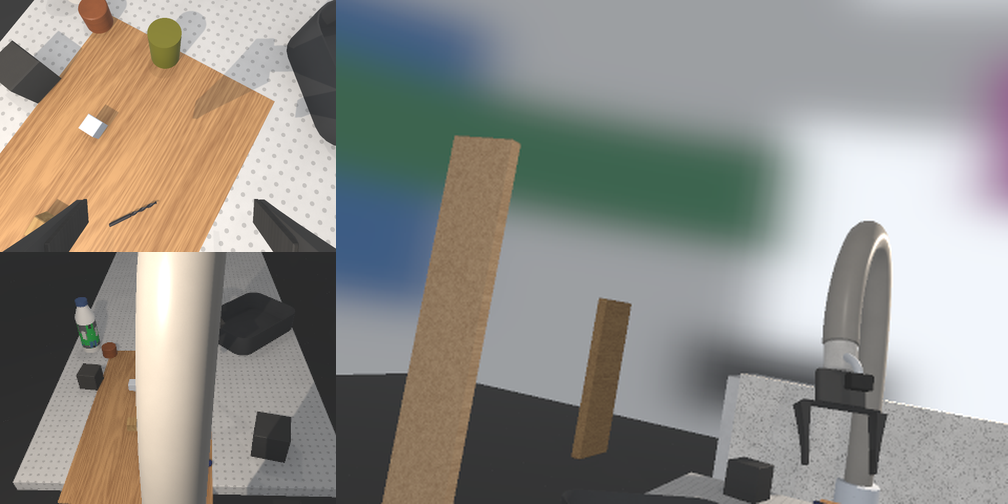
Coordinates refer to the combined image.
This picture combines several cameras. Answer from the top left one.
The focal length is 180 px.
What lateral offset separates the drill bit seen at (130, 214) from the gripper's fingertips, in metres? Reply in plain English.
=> The left-right offset of the drill bit seen at (130, 214) with respect to the end effector is 0.046 metres left.
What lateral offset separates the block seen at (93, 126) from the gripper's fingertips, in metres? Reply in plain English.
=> The left-right offset of the block seen at (93, 126) with respect to the end effector is 0.092 metres left.
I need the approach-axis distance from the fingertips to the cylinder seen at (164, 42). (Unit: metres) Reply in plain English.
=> Along where the gripper points, the separation between its tips and the cylinder seen at (164, 42) is 0.113 metres.
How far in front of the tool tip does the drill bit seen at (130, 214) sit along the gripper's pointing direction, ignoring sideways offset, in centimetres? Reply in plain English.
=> Counting only the direction the gripper points, the drill bit seen at (130, 214) is ahead of the jaw tips by 9.1 centimetres.
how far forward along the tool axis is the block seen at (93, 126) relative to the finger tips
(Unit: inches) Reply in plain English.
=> The block seen at (93, 126) lies ahead of the gripper tips, along the gripper axis, by 4.2 inches.
